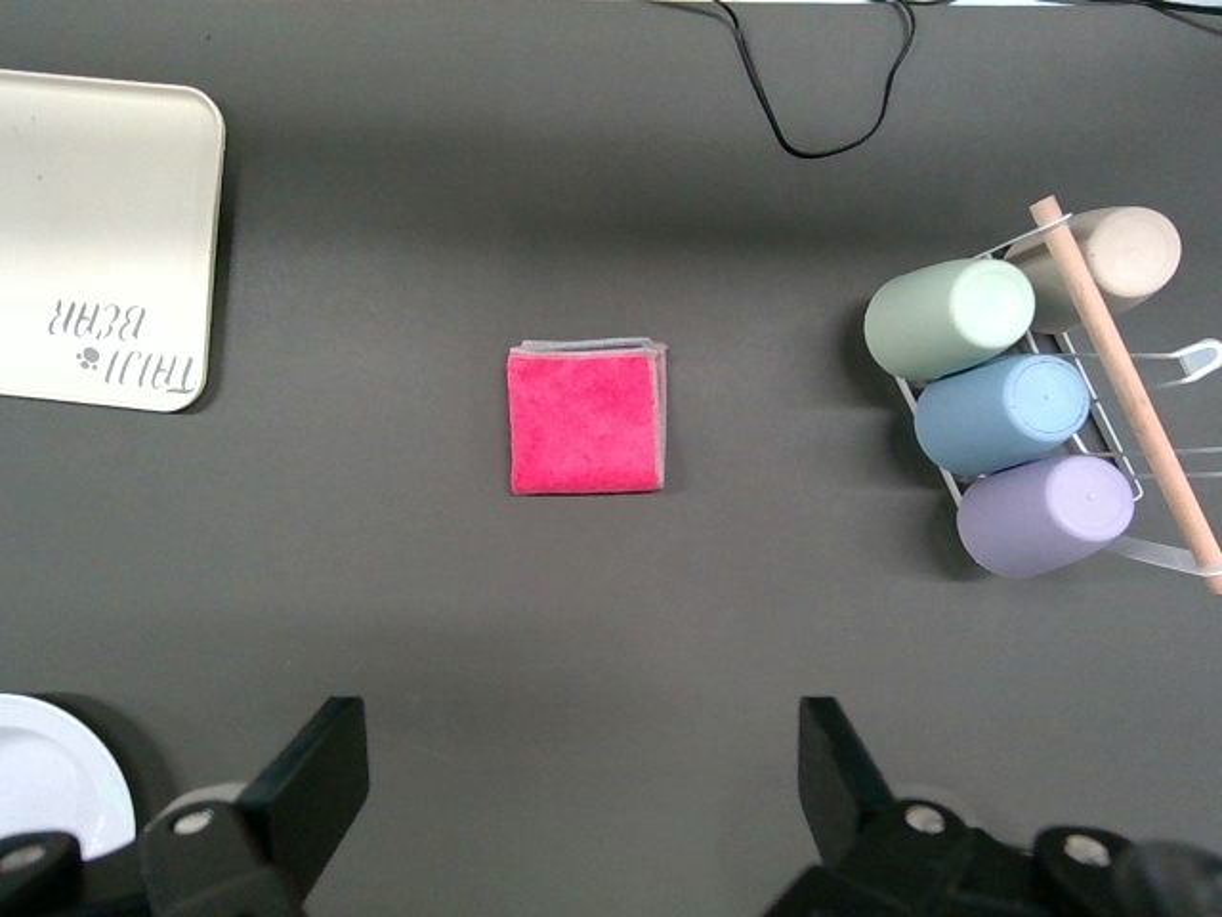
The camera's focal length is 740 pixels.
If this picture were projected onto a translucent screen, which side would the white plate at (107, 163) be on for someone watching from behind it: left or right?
right
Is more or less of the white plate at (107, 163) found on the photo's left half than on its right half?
more
